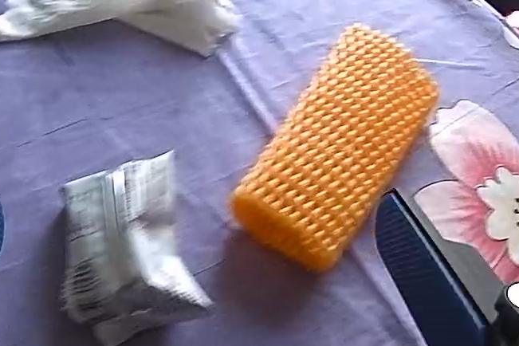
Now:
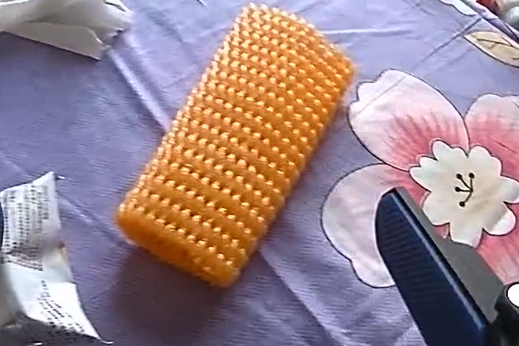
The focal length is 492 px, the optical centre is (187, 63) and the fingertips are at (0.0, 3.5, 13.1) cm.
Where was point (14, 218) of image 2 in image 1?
[139, 189]
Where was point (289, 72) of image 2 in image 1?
[387, 89]
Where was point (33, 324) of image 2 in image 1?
[151, 290]
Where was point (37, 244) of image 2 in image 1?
[155, 216]
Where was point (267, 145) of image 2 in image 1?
[367, 149]
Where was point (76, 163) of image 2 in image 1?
[185, 148]
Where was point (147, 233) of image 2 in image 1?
[261, 215]
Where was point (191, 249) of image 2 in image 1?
[300, 233]
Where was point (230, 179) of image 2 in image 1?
[336, 175]
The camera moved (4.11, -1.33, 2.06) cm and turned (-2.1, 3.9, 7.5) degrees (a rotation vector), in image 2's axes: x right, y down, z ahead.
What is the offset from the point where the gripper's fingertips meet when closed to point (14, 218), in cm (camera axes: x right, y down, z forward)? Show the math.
Same point in image 1: (139, 189)
Lens distortion: too large to triangulate
Depth by eye ≈ 18.0 cm
Right of the camera ≈ -6.9 cm
Down from the camera ≈ 6.2 cm
From the fingertips = (right, down, depth) - fingertips = (-6.9, 6.2, 18.0) - (0.0, 3.5, 13.1) = (-6.9, 2.7, 4.9) cm
Would the fingertips close on that exact spot? no
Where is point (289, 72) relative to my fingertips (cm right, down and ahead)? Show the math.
Same point in image 1: (387, 89)
Lens distortion: too large to triangulate
Depth by eye ≈ 23.4 cm
Right of the camera = (x - centre x) * depth / focal length = (289 - 187) * 23.4 / 492 = 4.9 cm
Down from the camera = (y - centre y) * depth / focal length = (72 - 63) * 23.4 / 492 = 0.4 cm
From the fingertips = (right, down, depth) - fingertips = (4.9, 0.4, 23.4) - (0.0, 3.5, 13.1) = (4.9, -3.1, 10.3) cm
Would the fingertips close on that exact spot? no
